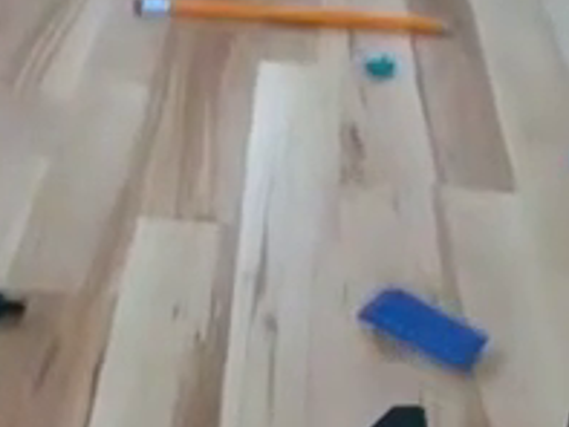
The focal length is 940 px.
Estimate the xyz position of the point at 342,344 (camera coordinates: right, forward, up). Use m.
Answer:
(0.024, 0.370, -0.052)

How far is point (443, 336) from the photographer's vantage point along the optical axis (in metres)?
0.374

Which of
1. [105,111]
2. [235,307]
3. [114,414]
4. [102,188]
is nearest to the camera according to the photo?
[114,414]

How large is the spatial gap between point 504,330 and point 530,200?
0.314 ft

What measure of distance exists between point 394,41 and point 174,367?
289 millimetres

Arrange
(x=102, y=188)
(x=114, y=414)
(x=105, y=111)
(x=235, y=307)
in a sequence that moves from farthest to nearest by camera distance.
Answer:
(x=105, y=111) → (x=102, y=188) → (x=235, y=307) → (x=114, y=414)

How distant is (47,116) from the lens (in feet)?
1.558

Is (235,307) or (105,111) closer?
(235,307)

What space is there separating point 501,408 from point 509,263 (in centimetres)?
8.7

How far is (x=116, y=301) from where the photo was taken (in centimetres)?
38.1

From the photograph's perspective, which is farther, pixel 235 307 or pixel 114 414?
pixel 235 307

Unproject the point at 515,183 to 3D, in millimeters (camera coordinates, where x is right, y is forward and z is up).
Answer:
(117, 465, 16)

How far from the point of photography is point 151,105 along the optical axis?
1.614ft

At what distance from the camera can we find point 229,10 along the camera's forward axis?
0.571 metres

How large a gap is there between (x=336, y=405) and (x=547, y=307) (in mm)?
111

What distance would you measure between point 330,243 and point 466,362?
8.7cm

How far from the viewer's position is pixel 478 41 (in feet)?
1.904

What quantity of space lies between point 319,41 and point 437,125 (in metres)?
0.099

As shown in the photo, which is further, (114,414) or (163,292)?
(163,292)

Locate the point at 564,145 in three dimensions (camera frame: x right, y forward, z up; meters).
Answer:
(0.153, 0.498, 0.037)

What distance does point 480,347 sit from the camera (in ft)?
1.213

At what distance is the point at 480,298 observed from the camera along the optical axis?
397 millimetres

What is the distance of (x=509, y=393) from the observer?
35.6 centimetres
